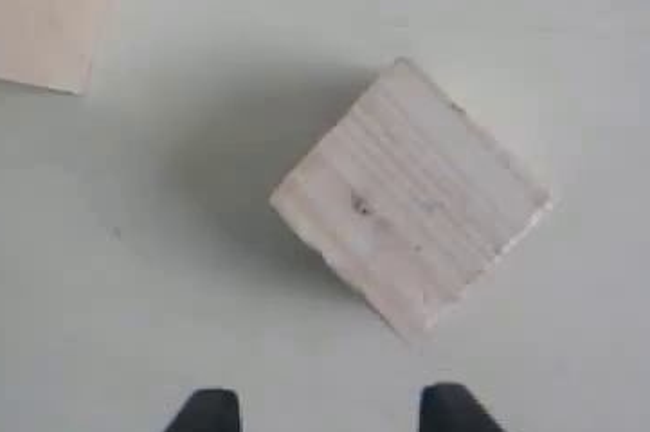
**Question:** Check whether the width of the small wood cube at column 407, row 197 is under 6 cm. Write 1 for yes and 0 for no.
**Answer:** 1

